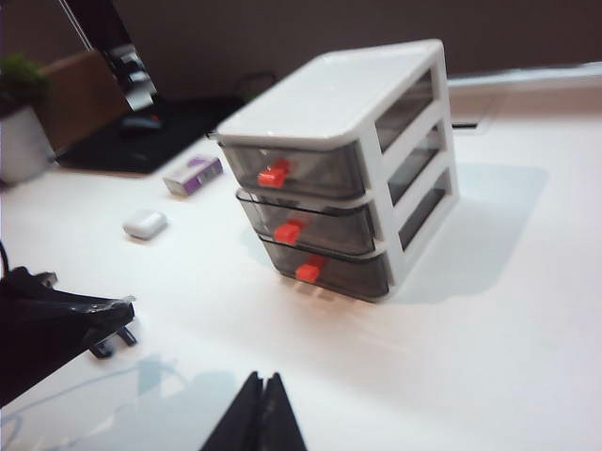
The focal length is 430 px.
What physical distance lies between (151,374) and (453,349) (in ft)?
0.83

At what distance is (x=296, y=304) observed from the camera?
391 millimetres

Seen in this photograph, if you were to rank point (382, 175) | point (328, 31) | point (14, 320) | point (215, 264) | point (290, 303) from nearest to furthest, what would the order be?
1. point (14, 320)
2. point (382, 175)
3. point (290, 303)
4. point (215, 264)
5. point (328, 31)

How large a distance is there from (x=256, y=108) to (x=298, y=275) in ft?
0.49

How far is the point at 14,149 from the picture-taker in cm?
91.5

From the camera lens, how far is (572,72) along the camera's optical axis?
60.4 centimetres

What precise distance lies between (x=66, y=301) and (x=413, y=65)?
297 mm

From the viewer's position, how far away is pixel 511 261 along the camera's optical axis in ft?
1.18

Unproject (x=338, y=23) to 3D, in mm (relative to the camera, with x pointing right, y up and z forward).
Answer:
(51, 322, 687)

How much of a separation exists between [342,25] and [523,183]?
0.41 metres

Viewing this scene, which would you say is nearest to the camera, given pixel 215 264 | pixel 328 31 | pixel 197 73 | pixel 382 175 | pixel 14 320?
pixel 14 320

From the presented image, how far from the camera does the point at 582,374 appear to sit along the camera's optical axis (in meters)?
0.27

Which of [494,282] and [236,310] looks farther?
[236,310]

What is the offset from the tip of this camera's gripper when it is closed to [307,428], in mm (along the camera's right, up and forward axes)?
(9, -103, 197)

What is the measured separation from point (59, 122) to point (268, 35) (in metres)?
0.58

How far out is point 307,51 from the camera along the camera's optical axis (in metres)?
0.75

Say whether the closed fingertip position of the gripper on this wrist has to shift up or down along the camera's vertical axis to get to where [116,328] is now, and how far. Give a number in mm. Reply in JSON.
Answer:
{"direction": "down", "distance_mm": 27}

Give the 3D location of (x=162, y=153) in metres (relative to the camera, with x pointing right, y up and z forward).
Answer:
(-0.261, 0.128, 0.775)

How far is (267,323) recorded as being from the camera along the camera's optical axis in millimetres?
383

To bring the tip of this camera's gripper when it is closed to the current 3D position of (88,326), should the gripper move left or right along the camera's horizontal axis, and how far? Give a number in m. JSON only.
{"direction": "left", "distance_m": 0.121}

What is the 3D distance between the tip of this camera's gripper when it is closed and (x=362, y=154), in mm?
217

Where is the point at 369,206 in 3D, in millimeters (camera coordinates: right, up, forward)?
(46, 13, 315)

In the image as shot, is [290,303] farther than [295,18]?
No

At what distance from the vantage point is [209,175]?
66.1cm

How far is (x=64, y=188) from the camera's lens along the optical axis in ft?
2.72

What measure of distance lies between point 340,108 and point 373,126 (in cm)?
3.3

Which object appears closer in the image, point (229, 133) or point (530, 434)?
point (530, 434)
